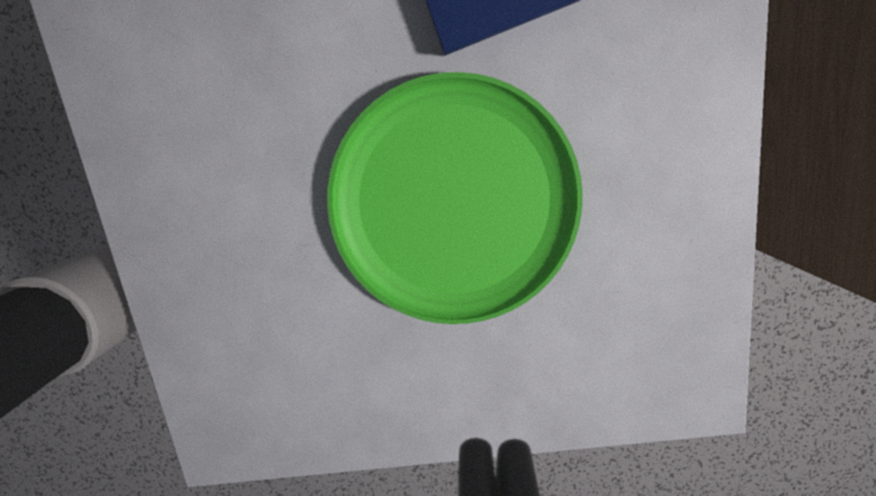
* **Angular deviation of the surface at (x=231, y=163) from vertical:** 90 degrees
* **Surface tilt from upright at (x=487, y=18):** 90 degrees
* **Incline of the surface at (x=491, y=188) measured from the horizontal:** 0 degrees
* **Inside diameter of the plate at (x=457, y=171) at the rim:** 18.8 cm
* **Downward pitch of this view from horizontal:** 74 degrees
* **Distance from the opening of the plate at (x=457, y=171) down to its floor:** 1.3 cm
